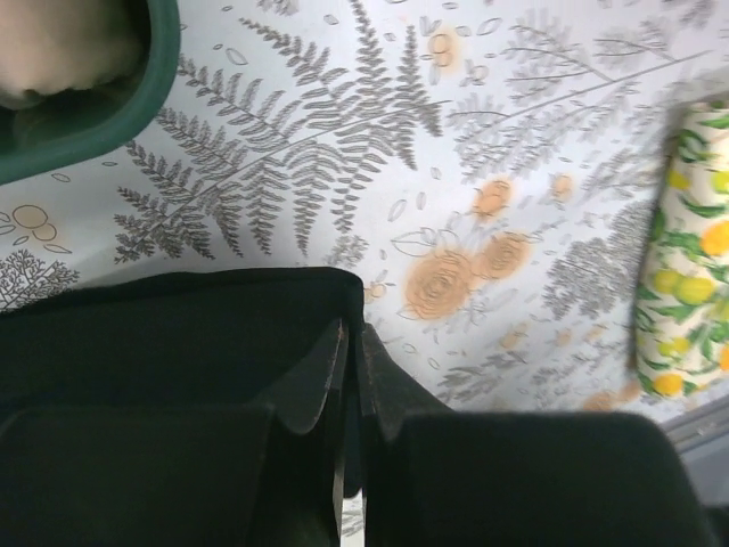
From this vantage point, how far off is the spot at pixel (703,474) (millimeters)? 520 millimeters
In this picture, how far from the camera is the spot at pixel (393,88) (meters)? 0.194 meters
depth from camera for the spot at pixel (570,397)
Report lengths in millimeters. 353 millimeters
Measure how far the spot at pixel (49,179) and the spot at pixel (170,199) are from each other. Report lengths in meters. 0.043 meters
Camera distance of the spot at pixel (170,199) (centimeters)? 18.7 centimeters
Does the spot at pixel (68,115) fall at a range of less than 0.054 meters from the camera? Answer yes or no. no
